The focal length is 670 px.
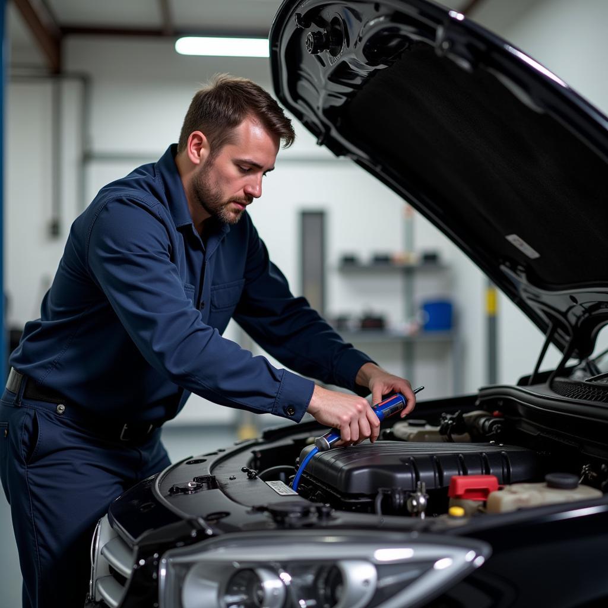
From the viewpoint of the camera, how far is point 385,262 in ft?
21.9

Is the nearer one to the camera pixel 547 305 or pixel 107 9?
pixel 547 305

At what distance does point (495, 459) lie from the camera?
1.31m

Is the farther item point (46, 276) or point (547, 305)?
point (46, 276)

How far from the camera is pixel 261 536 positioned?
36.0 inches

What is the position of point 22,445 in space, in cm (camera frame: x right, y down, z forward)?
(-64, 32, 154)

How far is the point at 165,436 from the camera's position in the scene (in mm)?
6312

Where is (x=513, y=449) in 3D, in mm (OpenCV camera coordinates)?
(429, 297, 1372)

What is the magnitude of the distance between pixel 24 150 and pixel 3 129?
2.44m

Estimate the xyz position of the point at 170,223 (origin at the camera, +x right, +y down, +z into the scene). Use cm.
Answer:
(-30, -18, 152)

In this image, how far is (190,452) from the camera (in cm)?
541

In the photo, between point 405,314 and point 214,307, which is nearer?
point 214,307

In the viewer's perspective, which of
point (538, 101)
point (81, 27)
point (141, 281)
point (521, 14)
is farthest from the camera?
point (81, 27)

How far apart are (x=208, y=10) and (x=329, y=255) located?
2.55 m

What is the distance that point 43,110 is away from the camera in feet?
21.3

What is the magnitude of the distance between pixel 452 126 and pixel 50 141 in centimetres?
584

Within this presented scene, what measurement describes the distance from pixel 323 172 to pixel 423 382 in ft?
7.84

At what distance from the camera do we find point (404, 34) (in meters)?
1.22

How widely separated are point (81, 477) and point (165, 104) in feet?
18.7

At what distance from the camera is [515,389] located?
1.69m

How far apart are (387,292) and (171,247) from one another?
5.52m

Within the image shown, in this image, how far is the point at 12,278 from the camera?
21.1 feet

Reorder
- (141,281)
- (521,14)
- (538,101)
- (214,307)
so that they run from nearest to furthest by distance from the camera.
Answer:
(538,101) → (141,281) → (214,307) → (521,14)
